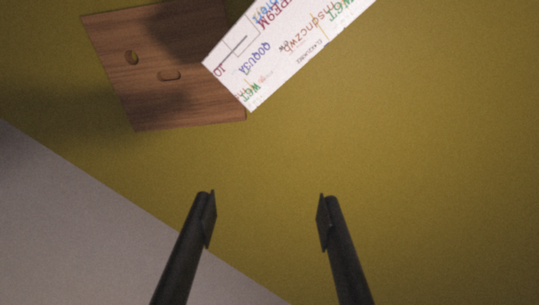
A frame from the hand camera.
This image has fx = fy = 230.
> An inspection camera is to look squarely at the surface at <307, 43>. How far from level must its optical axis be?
90 deg
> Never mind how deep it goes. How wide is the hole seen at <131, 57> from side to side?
0.02m
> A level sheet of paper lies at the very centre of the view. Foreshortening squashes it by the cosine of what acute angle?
30 deg
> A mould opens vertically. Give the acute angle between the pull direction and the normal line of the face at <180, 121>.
0 deg
